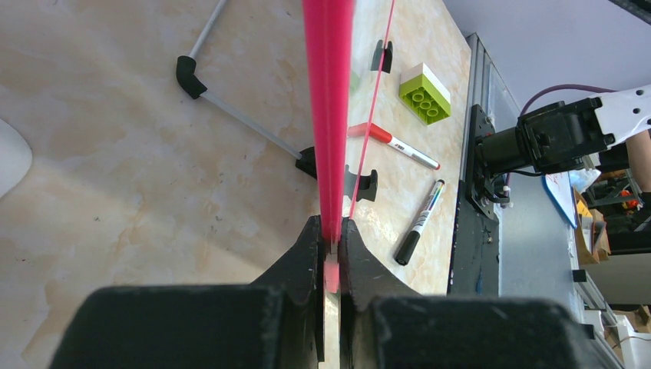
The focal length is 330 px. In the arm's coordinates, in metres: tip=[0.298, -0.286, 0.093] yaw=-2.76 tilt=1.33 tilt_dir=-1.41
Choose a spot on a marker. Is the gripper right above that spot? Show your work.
Marker: pixel (403, 255)
Going straight down, the gripper lands at: (243, 251)
Gap right in the picture ≈ 0.164 m
Gap up in the picture ≈ 0.015 m
Picture right, in the arm's axes = (cos(yaw), sin(yaw)) = (cos(-2.76), sin(-2.76)) = (-0.928, -0.372)
Picture up, in the arm's axes = (-sin(yaw), cos(yaw)) = (0.372, -0.928)
Move = gap right × picture right + gap up × picture up = 0.164 × (-0.928, -0.372) + 0.015 × (0.372, -0.928) = (-0.147, -0.075) m
Target = tip + move = (0.298, -0.286) + (-0.147, -0.075) = (0.151, -0.361) m
Distance to move = √((-0.147)² + (-0.075)²) = 0.165 m
Lined up (within 0.02 m)? 0.165 ≥ 0.02, so no
